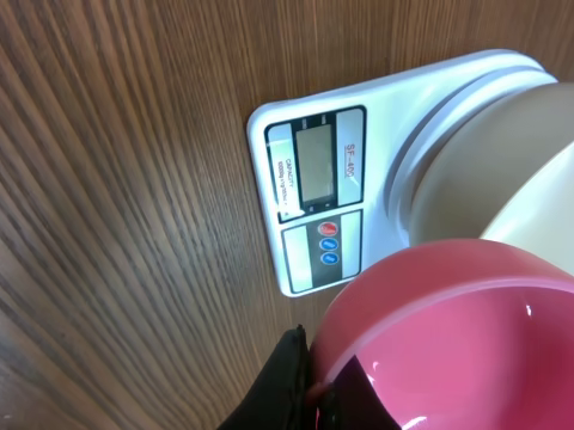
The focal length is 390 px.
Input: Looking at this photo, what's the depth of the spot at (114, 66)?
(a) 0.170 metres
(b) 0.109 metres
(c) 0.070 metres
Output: (a)
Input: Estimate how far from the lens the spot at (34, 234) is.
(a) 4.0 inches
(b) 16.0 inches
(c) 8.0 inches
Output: (c)
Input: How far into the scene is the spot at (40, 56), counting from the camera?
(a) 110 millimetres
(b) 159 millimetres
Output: (b)
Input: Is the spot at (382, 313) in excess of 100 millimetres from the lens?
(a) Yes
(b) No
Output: (b)
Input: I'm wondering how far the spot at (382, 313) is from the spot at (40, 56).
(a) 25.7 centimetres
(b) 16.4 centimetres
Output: (b)
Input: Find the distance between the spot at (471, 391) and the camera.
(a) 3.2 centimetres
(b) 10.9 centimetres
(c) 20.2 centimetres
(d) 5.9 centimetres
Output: (b)
